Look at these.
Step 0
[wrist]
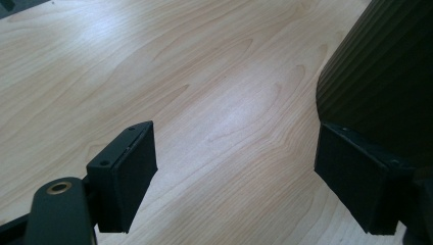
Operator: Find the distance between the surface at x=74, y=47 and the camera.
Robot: 228mm
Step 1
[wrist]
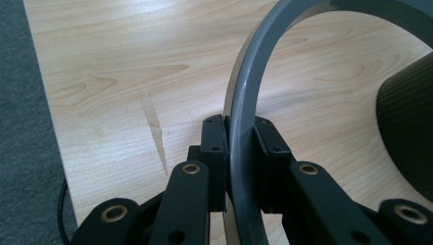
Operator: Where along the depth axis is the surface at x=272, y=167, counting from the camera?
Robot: 75mm
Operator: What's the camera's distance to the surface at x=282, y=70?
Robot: 267mm
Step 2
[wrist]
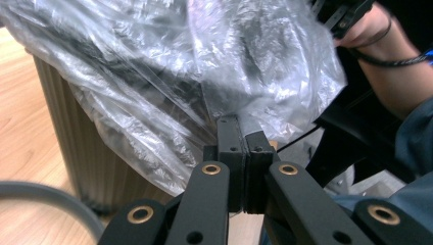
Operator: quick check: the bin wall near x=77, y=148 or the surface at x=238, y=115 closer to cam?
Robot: the surface at x=238, y=115
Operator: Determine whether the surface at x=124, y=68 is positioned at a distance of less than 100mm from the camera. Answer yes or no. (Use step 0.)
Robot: no
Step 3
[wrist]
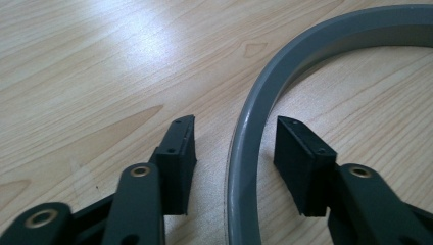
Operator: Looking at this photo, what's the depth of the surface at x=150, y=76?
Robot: 138mm
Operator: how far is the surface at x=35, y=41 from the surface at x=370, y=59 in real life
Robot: 231mm
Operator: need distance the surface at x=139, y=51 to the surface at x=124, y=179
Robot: 109mm
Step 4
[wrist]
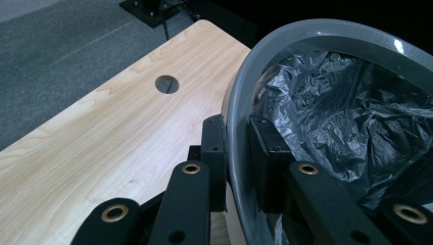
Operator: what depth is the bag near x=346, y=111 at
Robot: 232mm
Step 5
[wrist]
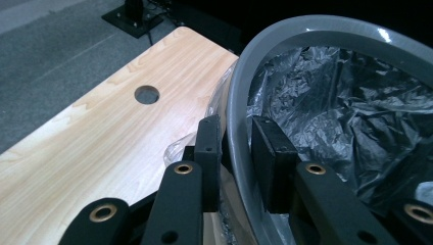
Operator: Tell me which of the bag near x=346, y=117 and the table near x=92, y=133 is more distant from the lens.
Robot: the table
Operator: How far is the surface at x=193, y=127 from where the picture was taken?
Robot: 433mm
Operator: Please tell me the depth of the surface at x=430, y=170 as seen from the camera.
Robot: 209mm
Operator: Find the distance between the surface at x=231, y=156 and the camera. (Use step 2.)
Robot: 81mm
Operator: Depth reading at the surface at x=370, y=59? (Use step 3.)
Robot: 147mm
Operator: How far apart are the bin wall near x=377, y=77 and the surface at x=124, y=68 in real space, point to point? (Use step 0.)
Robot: 218mm
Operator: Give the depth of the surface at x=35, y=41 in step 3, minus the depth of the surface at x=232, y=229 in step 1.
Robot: 72mm
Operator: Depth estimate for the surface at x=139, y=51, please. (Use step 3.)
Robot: 149mm
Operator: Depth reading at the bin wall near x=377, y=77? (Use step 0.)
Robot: 153mm
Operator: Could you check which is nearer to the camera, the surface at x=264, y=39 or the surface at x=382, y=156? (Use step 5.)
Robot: the surface at x=264, y=39
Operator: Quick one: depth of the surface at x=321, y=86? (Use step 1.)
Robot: 277mm
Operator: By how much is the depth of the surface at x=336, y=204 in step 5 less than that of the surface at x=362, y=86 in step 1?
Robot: 243mm
